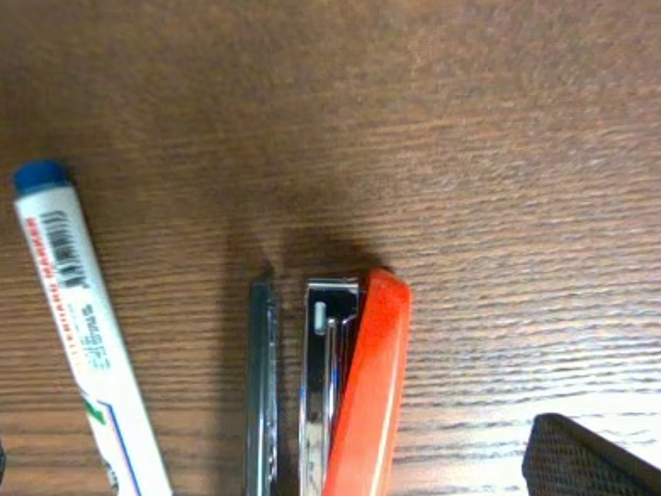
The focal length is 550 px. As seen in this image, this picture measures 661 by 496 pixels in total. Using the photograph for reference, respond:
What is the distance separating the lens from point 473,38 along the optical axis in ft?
0.49

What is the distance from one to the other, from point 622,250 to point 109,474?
150mm

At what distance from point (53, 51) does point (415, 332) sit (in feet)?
0.42

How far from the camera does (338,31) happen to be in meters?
0.15

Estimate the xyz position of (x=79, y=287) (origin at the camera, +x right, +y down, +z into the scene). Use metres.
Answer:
(-0.067, 0.011, 0.140)

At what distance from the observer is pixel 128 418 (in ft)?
0.47

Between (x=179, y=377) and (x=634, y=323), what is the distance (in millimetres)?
125

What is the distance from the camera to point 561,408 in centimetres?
15.8

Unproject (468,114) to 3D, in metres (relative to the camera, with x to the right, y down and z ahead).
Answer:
(0.036, -0.035, 0.150)

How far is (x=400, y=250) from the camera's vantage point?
0.15m

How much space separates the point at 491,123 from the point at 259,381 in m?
0.09

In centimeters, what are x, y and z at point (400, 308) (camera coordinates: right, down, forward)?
(1.6, 1.4, 13.5)

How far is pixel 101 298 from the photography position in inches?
5.66

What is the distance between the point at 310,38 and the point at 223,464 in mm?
123

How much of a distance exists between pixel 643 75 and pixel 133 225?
0.14 m

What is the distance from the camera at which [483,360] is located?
15.7cm

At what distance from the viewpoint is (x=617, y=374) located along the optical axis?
15.7 cm

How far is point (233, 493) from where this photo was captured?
0.526ft
